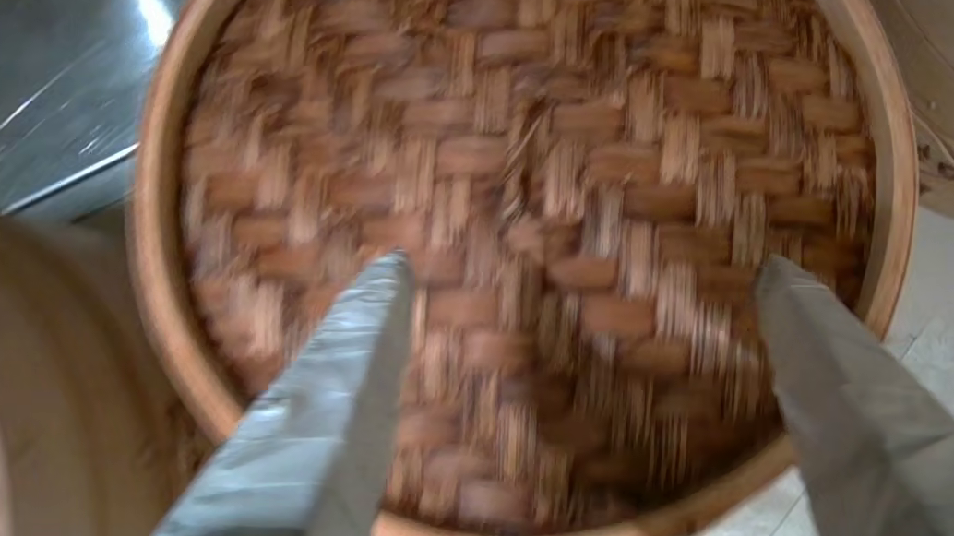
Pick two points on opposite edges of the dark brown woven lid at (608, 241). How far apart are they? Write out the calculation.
Real span ≈ 24.6 cm
Endpoints: (184, 241), (867, 241)
Apparent span = 867 - 184 = 683 px
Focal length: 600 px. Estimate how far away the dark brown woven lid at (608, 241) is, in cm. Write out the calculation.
Depth = focal length * real span / apparent span = 600 * 24.6 / 683 = 21.6 cm
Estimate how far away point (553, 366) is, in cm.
20.1
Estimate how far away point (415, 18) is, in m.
0.218
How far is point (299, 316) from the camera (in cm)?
20.9
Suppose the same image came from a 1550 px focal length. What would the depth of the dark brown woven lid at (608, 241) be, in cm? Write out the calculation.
Depth = focal length * real span / apparent span = 1550 * 24.6 / 683 = 55.8 cm
